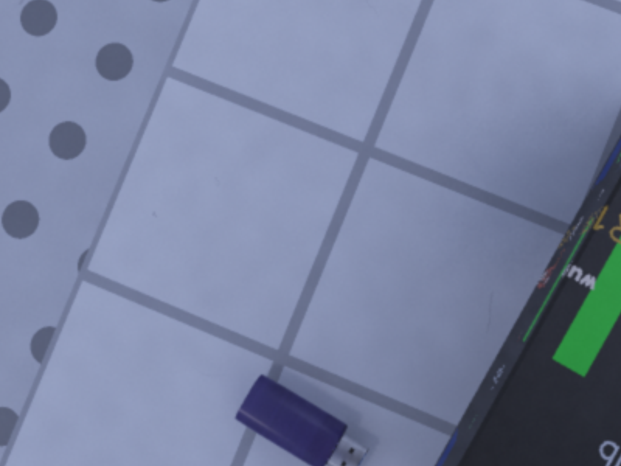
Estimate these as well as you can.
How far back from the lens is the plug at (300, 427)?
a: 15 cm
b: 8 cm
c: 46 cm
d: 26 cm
d: 26 cm
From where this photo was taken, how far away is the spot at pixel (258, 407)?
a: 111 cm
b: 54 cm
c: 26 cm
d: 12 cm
c: 26 cm
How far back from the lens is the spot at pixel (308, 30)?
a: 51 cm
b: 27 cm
b: 27 cm
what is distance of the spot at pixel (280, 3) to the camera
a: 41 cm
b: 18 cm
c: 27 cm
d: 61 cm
c: 27 cm
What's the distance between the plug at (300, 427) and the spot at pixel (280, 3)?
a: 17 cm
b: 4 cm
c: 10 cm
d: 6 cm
c: 10 cm
